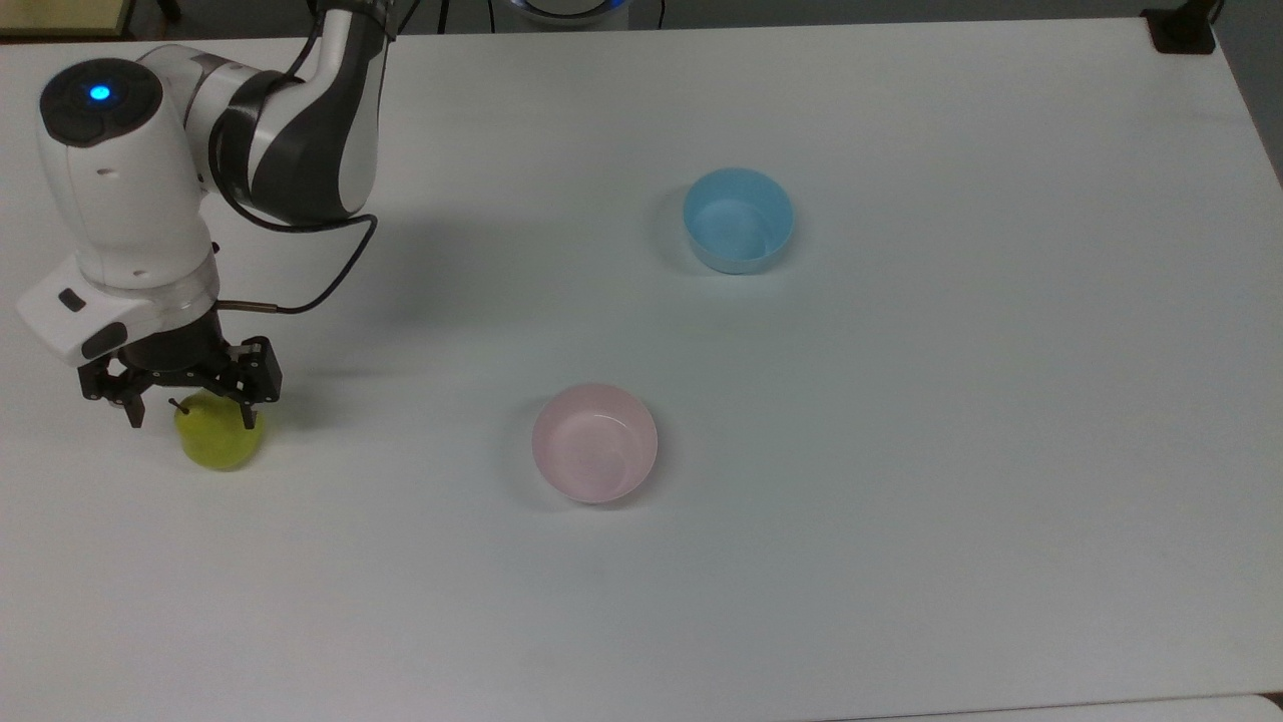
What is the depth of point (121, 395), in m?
0.744
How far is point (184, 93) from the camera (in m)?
0.597
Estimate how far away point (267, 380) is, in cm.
75.3
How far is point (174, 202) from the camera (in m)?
0.578
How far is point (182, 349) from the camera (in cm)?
67.9
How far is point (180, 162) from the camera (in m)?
0.571
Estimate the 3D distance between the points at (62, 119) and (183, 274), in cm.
12.8
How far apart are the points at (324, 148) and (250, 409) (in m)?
0.286
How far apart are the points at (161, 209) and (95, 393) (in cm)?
25.1
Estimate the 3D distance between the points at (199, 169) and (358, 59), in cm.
13.5
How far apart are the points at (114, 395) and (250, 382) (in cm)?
10.4
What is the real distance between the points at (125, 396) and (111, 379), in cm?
2.1
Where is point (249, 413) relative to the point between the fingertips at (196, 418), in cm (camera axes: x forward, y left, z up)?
-1.5, -5.3, 0.5
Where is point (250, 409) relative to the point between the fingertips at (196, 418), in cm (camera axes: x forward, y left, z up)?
-1.8, -5.6, 0.9
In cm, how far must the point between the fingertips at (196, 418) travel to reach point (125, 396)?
6.8
